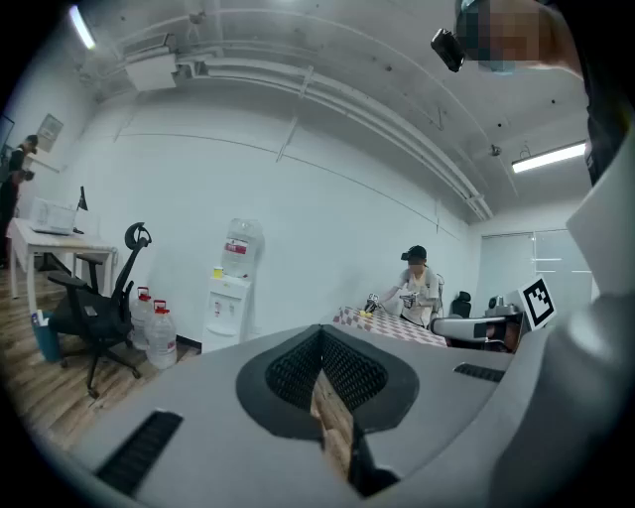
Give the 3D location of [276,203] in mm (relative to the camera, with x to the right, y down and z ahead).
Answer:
(-400, -471, 1361)

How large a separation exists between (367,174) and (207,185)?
5.802 ft

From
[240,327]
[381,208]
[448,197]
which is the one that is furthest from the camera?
[448,197]

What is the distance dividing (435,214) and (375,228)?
1.330 metres

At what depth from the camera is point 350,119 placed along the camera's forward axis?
1.651 metres

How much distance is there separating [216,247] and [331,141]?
1.721m

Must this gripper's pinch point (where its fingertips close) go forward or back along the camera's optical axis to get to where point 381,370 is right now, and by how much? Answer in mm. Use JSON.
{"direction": "back", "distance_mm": 62}

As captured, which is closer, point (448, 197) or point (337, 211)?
point (337, 211)

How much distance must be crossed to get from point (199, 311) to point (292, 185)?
151.7 cm

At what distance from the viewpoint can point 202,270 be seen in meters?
1.163

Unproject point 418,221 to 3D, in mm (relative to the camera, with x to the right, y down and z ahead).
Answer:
(1435, -451, 1894)

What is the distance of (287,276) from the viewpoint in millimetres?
1378

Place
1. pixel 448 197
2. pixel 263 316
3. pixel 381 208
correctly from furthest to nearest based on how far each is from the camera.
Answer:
pixel 448 197, pixel 381 208, pixel 263 316

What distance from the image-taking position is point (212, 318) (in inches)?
37.60

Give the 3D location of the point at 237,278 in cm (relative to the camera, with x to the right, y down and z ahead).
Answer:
(-62.7, 19.7, 107.4)

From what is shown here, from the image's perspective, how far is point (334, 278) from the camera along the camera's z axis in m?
1.507

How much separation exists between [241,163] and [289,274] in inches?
47.63

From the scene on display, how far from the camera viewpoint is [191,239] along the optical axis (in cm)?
113.6

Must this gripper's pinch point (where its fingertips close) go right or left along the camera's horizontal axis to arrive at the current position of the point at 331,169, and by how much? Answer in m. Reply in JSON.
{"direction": "right", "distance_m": 0.144}

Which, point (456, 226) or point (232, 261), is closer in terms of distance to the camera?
point (232, 261)

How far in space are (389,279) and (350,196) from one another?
1081 millimetres

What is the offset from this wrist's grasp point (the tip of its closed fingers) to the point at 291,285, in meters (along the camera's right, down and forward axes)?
(-0.264, 0.252, 1.276)

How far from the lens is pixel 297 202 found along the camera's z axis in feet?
4.648

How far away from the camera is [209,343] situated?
0.918 m

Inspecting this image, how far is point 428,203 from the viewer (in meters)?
1.992

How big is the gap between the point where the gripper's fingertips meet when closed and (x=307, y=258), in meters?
1.328

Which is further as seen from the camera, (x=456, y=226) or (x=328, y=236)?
(x=456, y=226)
